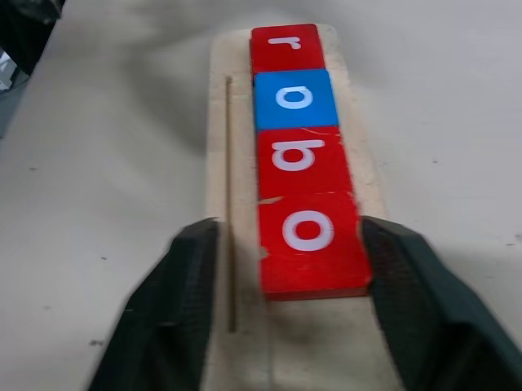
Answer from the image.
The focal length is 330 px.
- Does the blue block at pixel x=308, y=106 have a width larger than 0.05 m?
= no
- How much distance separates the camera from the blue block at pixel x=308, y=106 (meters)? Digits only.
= 0.124
